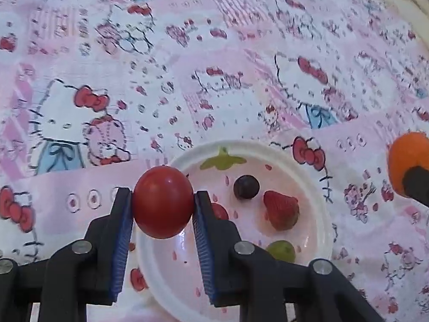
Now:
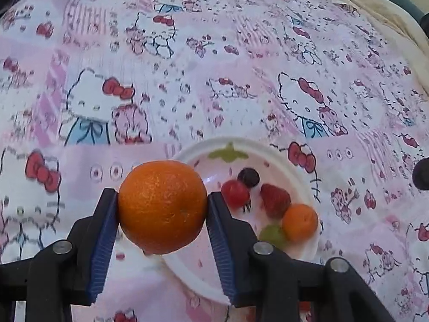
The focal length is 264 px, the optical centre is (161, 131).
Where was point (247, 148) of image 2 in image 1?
[244, 151]
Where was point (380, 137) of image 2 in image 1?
[394, 117]
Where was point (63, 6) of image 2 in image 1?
[27, 12]
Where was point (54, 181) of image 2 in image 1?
[28, 218]
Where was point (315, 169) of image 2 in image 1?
[325, 165]
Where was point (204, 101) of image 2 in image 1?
[190, 100]
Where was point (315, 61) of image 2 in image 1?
[314, 35]
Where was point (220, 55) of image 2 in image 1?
[206, 41]
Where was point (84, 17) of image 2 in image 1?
[50, 20]
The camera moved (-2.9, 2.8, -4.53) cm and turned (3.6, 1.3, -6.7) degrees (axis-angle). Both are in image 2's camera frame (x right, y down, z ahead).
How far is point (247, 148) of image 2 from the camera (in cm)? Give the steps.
Same point in image 1: (244, 151)
Lens distortion: small
With the camera's turn undone = (244, 151) rotated by (-3.6, -1.3, 6.7) degrees = (234, 177)
Disparity in y = 177 - 148 = 29 px
Pixels from centre = 177 - 131 = 46 px
Depth = (focal length × move down - pixels from centre × move ahead) / disparity = (264 × 2.8 - 46 × (-4.53)) / 29 = (739.2 - (-208.38)) / 29 = 947.58 / 29 = 32.7 cm
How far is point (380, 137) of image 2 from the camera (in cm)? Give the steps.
Same point in image 1: (394, 117)
Lens distortion: too large to triangulate
Depth ≈ 35.6 cm
